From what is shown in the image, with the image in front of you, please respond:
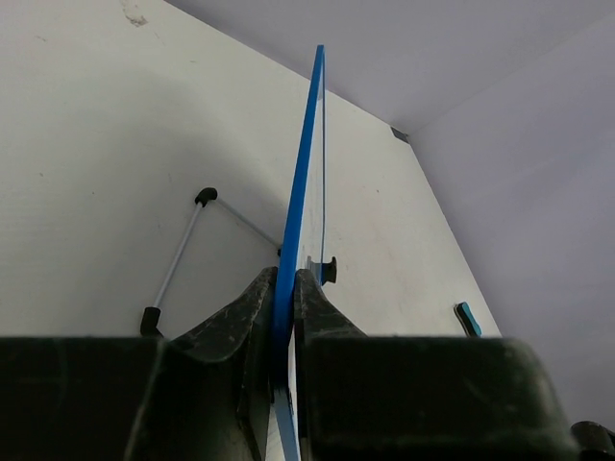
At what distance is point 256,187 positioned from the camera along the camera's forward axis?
0.420m

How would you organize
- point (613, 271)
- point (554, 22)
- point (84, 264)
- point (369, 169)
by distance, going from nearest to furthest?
point (84, 264) < point (369, 169) < point (554, 22) < point (613, 271)

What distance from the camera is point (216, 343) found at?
0.075 m

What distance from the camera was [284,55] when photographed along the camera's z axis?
604mm

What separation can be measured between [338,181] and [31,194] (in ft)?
1.394

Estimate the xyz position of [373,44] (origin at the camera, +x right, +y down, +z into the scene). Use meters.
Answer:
(0.128, -0.331, 0.655)

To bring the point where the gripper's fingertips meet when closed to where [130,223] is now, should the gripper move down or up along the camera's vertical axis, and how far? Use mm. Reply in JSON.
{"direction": "up", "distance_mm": 25}

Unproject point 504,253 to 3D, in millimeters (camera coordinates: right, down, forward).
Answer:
(530, 49, 974)

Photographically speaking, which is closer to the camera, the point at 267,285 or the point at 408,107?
the point at 267,285

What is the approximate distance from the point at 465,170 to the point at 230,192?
833mm

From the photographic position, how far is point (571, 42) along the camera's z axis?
0.880 meters

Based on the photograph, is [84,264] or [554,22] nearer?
[84,264]

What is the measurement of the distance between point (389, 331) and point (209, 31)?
461mm

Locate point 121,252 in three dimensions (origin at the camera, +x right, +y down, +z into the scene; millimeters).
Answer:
(-126, 13, 265)

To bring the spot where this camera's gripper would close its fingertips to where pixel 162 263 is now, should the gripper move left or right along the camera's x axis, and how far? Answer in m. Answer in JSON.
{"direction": "left", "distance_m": 0.099}

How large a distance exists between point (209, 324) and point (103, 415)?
0.060 m

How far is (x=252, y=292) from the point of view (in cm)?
11.4

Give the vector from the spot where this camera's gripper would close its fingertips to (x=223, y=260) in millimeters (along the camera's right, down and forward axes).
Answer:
(-63, 7, 186)

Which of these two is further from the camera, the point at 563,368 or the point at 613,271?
the point at 563,368

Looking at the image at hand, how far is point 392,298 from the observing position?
0.561 metres

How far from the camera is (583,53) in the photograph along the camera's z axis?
2.846 feet

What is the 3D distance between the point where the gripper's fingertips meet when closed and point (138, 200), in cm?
19.4

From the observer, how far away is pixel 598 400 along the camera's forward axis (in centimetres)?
88.2

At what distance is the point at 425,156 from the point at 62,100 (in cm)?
97.1

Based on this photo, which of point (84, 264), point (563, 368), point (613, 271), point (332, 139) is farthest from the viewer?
point (563, 368)

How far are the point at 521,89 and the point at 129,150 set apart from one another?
0.988 meters

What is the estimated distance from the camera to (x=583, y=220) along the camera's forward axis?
0.879m
